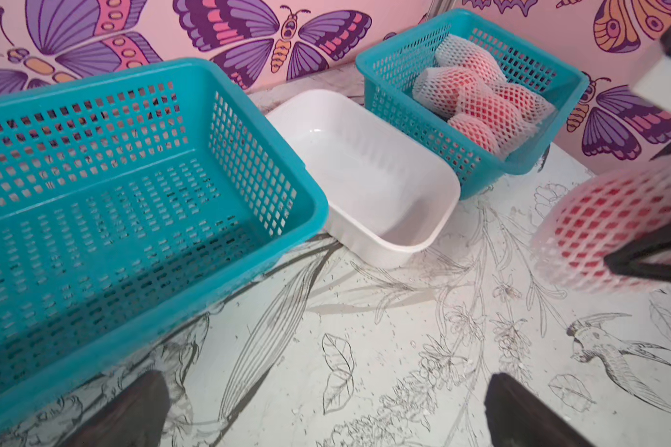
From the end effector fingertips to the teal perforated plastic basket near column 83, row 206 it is 380 millimetres.
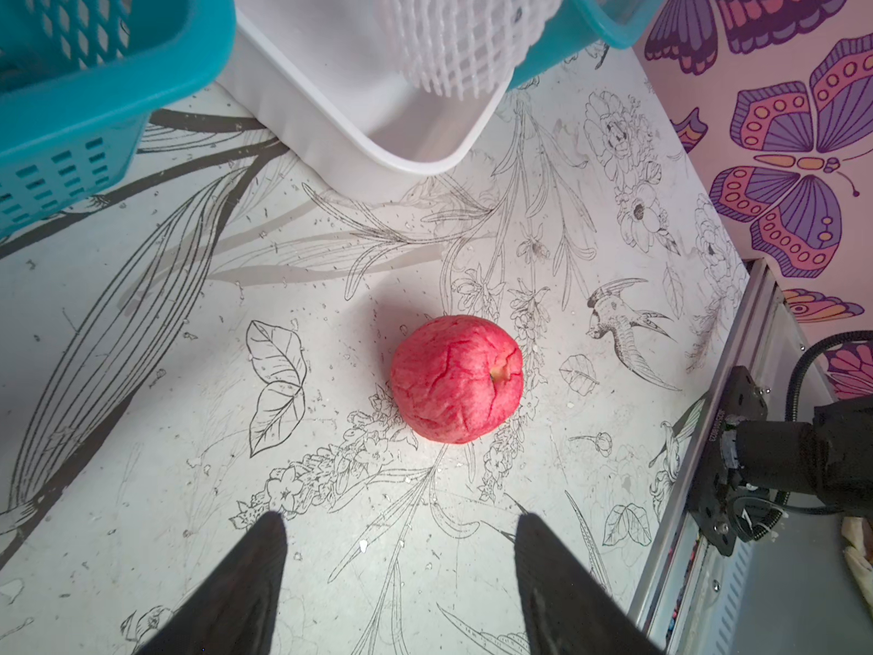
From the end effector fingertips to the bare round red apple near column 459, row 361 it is 98 millimetres.
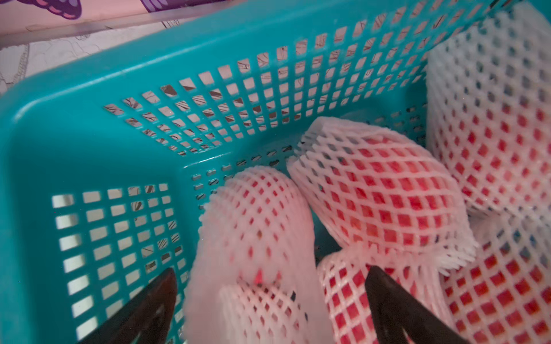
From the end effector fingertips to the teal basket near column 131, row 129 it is 118 millimetres.
